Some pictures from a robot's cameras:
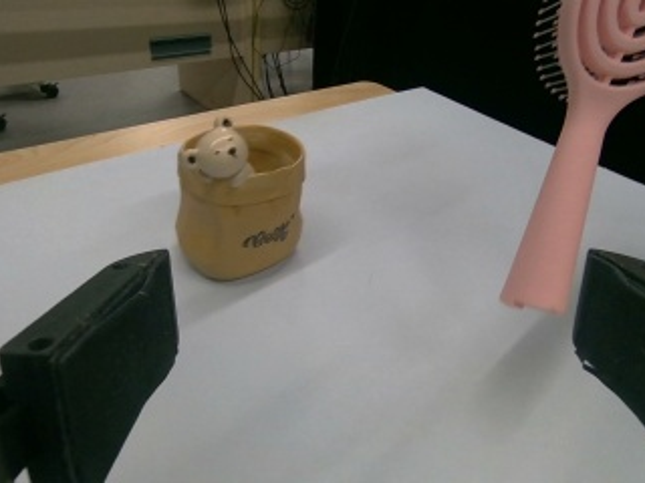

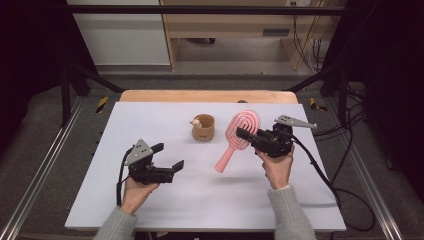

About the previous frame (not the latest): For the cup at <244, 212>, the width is 7.3 centimetres.
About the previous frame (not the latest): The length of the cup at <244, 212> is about 10.3 centimetres.
